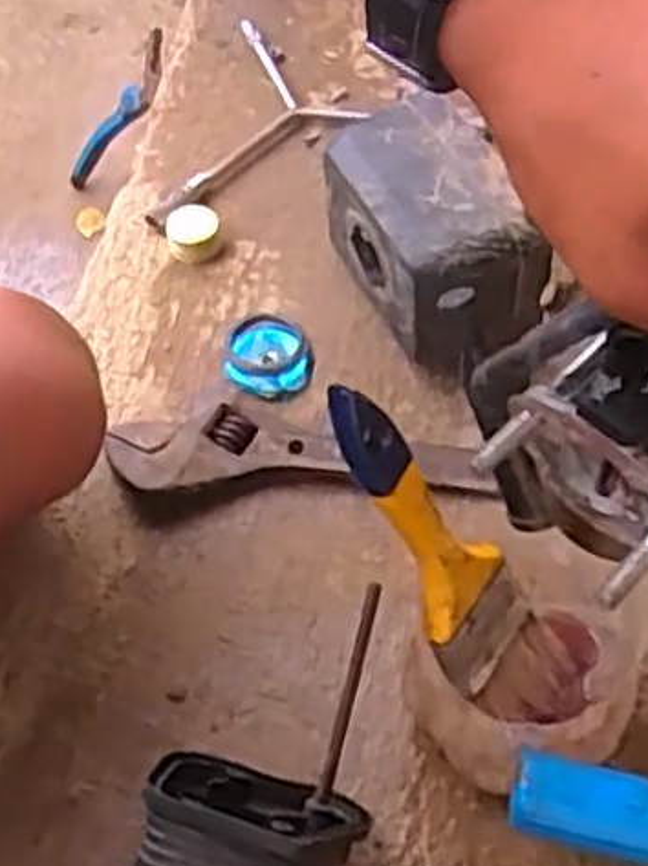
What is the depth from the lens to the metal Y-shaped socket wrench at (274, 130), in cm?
75.0
